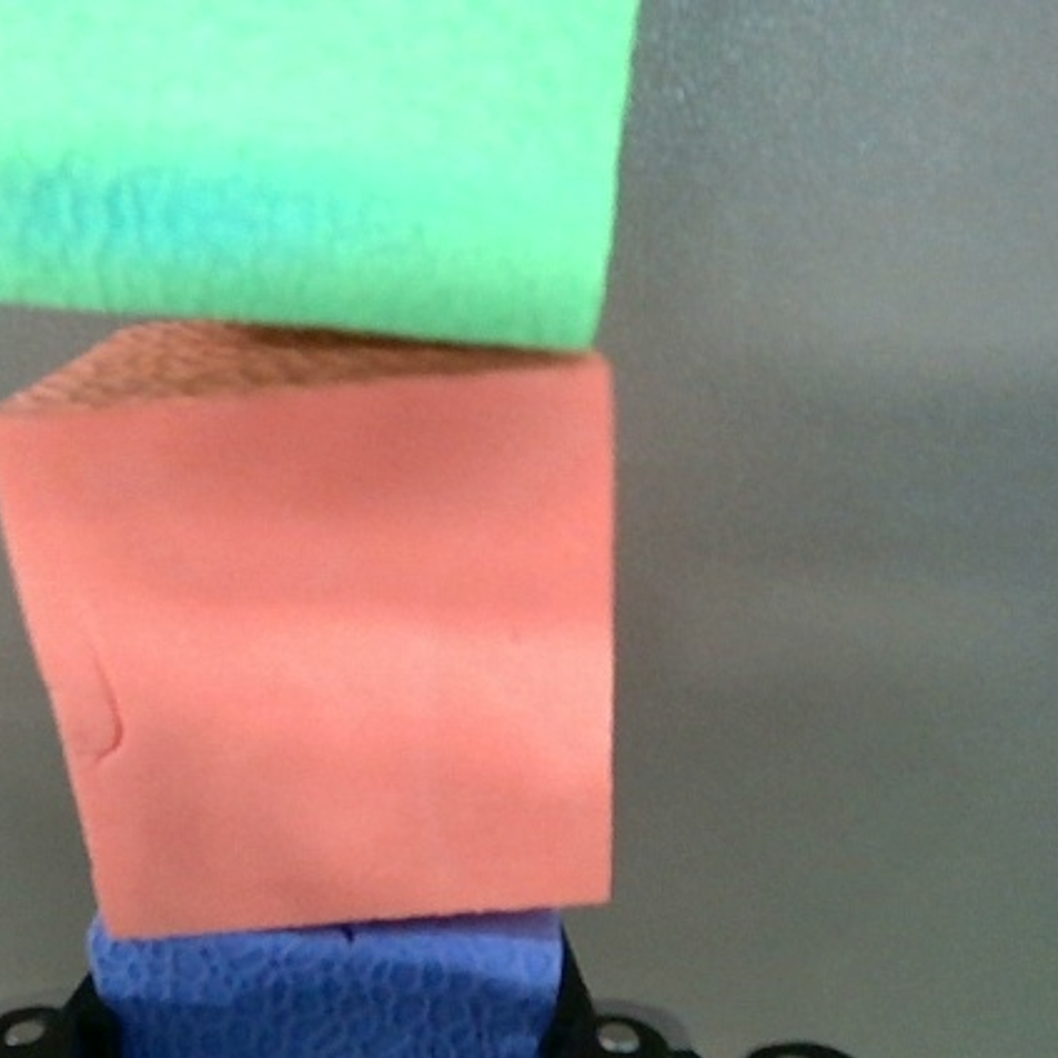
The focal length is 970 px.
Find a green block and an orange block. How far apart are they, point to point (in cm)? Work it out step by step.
Green block: at (338, 163), depth ≈ 7.8 cm
Orange block: at (310, 560), depth ≈ 9.3 cm
Gap across the image ≈ 3.2 cm
Depth gap = 9.3 - 7.8 = 1.5 cm
Straight-line distance = sqrt(gap across the image^2 + depth gap^2) = sqrt(3.2^2 + 1.5^2) = 3.5 cm
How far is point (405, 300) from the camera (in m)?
0.08
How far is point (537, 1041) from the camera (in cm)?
11.7
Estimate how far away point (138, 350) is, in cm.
10.4
